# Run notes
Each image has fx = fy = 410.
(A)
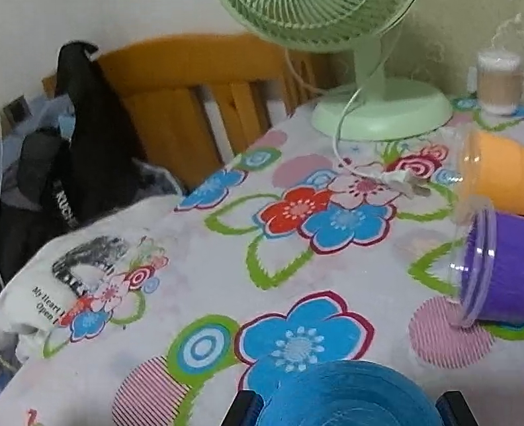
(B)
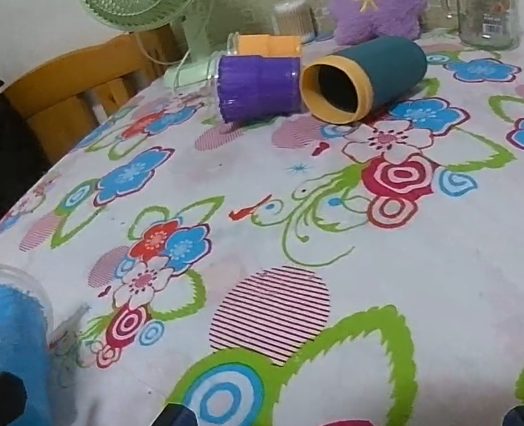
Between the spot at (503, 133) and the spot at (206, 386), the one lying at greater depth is the spot at (503, 133).
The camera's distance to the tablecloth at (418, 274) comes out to 0.177 meters.
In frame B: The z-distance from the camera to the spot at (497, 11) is 0.397 meters.
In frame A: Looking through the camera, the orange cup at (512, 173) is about 0.245 meters away.
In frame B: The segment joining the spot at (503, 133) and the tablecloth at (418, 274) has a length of 0.159 meters.
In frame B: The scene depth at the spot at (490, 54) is 0.417 meters.
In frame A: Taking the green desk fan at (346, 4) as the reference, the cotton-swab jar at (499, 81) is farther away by 0.077 meters.
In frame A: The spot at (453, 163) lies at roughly 0.360 meters from the camera.
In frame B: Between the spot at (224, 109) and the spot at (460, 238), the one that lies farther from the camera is the spot at (224, 109).
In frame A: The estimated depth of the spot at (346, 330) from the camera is 0.239 meters.
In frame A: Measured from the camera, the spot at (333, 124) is 0.462 meters away.
